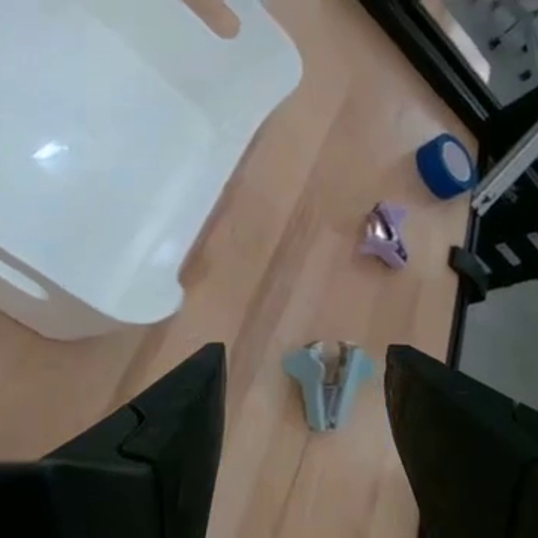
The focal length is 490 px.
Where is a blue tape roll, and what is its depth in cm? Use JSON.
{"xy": [444, 165], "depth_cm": 45.9}
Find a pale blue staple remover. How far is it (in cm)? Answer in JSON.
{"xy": [322, 384], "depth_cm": 28.9}
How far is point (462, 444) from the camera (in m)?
0.073
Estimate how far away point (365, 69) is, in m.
0.470
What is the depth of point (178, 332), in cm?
26.5
